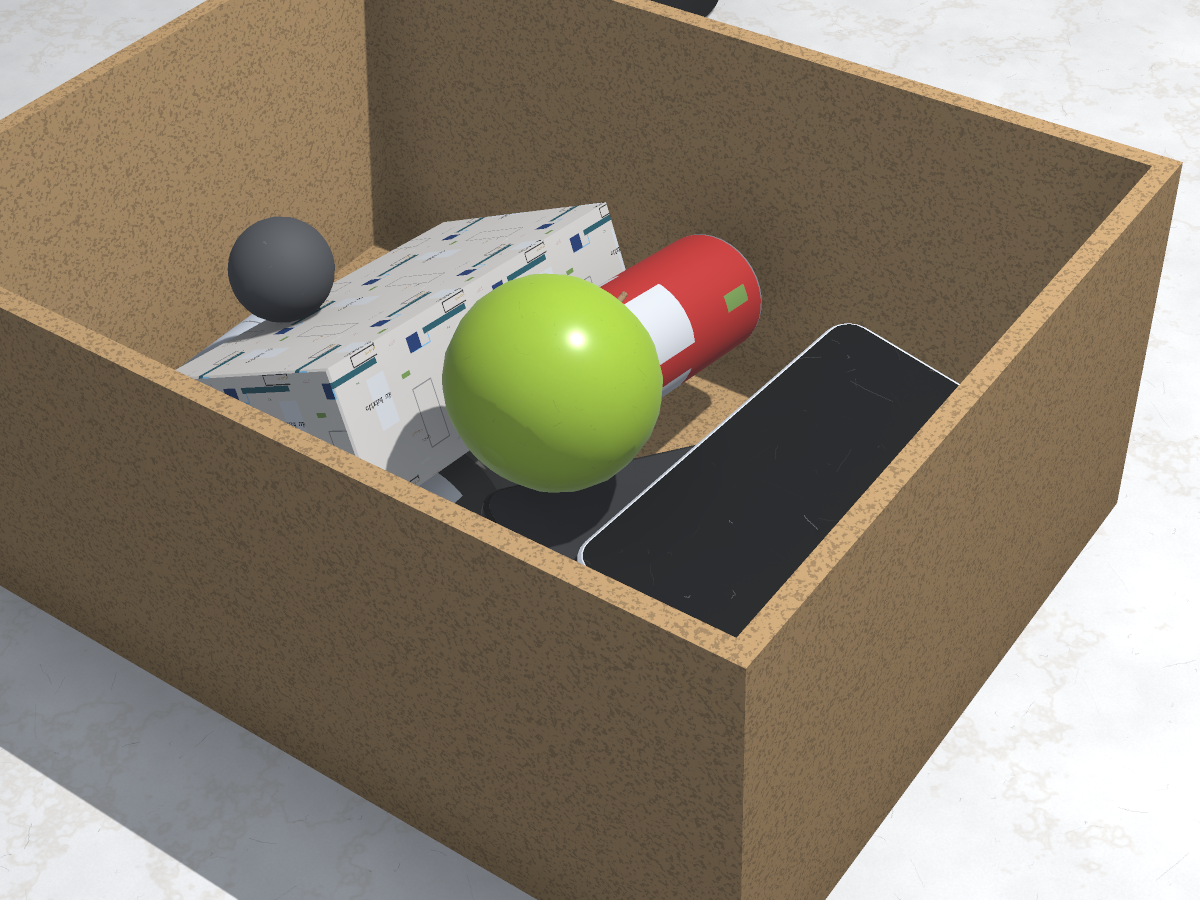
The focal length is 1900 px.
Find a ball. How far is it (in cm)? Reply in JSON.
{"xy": [281, 269], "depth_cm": 74.9}
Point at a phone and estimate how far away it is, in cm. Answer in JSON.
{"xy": [770, 479], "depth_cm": 69.8}
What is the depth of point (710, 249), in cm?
81.0
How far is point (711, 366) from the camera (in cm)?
88.4
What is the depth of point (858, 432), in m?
0.711
